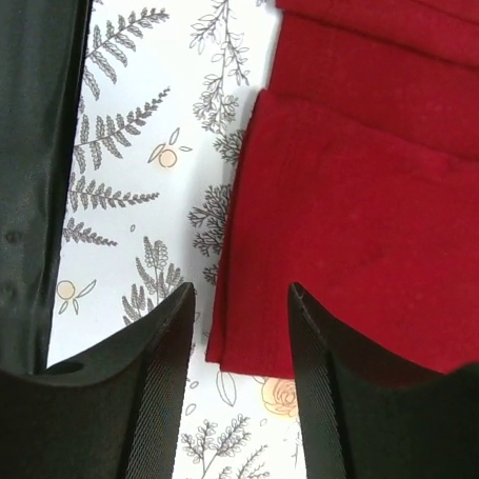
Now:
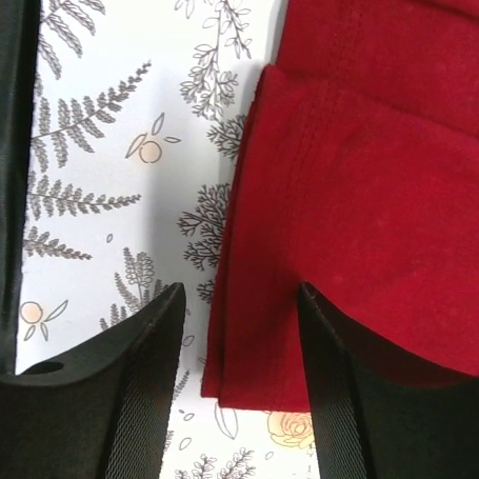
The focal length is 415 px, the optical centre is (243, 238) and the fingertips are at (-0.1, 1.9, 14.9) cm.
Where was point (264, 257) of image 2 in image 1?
[258, 244]
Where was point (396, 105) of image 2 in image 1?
[363, 122]
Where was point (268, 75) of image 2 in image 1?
[262, 97]
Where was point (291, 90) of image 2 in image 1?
[279, 109]
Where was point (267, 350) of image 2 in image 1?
[261, 323]
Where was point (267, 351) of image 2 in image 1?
[261, 324]
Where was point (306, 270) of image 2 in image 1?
[294, 256]
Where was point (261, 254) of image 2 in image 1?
[256, 241]
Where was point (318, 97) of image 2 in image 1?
[301, 115]
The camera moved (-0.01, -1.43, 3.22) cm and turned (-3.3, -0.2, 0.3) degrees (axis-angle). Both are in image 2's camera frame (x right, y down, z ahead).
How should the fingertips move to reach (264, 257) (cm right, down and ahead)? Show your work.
Match in image 1: (258, 244)
Lens distortion: small
With the camera's turn undone = (258, 244) rotated by (3.3, 0.2, -0.3) degrees = (259, 220)
Shift in y = 220 − 257 = -37 px
Pixels from centre = 220 − 238 = -18 px
Depth = (focal length × move down − pixels from centre × move ahead) ÷ shift = (415 × (-1.43) − (-18) × 3.22) ÷ (-37) = (-593.45 − (-57.96)) ÷ (-37) = -535.49 ÷ (-37) = 14.5 cm
Right of the camera = (x − centre x) × depth ÷ focal length = (264 − 243) × 14.5 ÷ 415 = 0.7 cm
Down from the camera = (y − centre y) × depth ÷ focal length = (257 − 238) × 14.5 ÷ 415 = 0.7 cm
From the fingertips = (right, down, depth) − fingertips = (0.7, 0.7, 14.5) − (-0.1, 1.9, 14.9) = (0.8, -1.2, -0.4) cm
If I closed now, would that point be between the fingertips? maybe
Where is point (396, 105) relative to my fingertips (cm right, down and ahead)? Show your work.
Match in image 1: (363, 122)
Lens distortion: small
With the camera's turn undone = (363, 122) rotated by (3.3, 0.2, -0.3) degrees = (366, 95)
Shift in x = 366 − 396 = -30 px
Pixels from centre = 366 − 243 = 123 px
Depth = (focal length × move right − pixels from centre × move ahead) ÷ shift = (415 × (-0.01) − 123 × 3.22) ÷ (-30) = (-4.15 − 396.06) ÷ (-30) = -400.21 ÷ (-30) = 13.3 cm
Right of the camera = (x − centre x) × depth ÷ focal length = (396 − 243) × 13.3 ÷ 415 = 4.9 cm
Down from the camera = (y − centre y) × depth ÷ focal length = (105 − 238) × 13.3 ÷ 415 = -4.3 cm
From the fingertips = (right, down, depth) − fingertips = (4.9, -4.3, 13.3) − (-0.1, 1.9, 14.9) = (5.0, -6.2, -1.6) cm
If I closed now, would that point be between the fingertips? no
